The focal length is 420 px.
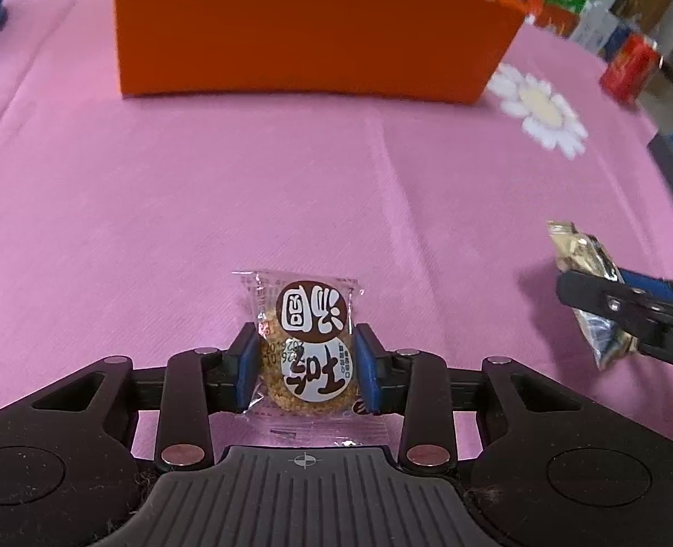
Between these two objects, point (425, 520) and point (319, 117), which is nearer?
point (425, 520)

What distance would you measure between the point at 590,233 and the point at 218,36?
1.014 feet

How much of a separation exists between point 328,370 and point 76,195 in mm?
162

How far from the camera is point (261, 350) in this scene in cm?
13.6

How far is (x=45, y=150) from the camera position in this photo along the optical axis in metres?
0.20

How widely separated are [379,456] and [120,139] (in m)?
0.23

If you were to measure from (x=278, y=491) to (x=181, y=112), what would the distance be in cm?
24.1

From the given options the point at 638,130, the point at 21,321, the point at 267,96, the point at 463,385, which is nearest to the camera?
the point at 463,385

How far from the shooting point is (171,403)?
0.08m

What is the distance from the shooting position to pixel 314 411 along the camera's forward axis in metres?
0.14

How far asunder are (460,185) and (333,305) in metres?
0.17

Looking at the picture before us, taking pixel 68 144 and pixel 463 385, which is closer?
pixel 463 385

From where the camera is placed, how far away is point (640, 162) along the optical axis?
0.40 metres

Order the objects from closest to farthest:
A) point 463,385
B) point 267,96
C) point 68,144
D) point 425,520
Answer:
point 425,520, point 463,385, point 68,144, point 267,96

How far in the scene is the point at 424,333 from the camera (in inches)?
8.17

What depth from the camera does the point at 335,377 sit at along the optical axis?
137 mm

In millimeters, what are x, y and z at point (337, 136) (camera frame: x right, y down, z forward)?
(1, -89, 260)

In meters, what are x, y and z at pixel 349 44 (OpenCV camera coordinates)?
(0.010, -0.148, 0.240)

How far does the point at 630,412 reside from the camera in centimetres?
21.8

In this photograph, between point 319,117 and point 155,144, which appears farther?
point 319,117

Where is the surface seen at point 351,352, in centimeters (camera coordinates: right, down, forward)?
(0.5, 2.7, 14.1)

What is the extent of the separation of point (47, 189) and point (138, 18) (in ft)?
0.36

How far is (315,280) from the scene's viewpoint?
0.15 m
